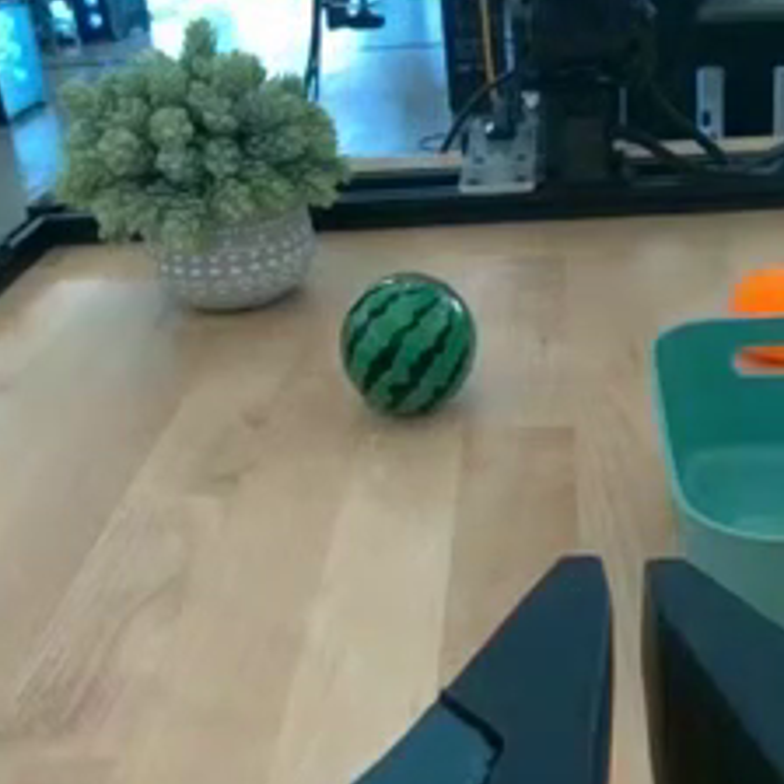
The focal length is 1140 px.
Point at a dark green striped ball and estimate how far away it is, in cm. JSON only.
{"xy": [404, 337], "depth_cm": 49.0}
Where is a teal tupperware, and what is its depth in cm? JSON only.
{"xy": [771, 456], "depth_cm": 45.9}
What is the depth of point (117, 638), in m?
0.39
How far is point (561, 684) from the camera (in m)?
0.08
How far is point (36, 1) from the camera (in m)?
4.49
